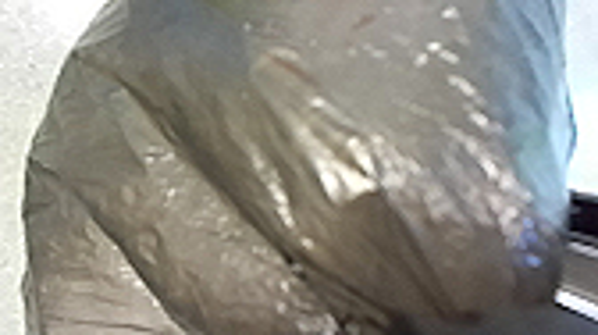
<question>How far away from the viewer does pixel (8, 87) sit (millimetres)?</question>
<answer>Around 603 millimetres</answer>
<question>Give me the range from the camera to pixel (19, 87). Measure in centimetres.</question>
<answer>Around 60.7 centimetres</answer>
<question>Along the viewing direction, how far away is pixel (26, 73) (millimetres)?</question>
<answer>Around 609 millimetres</answer>
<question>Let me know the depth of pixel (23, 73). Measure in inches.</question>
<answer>Around 23.9 inches</answer>
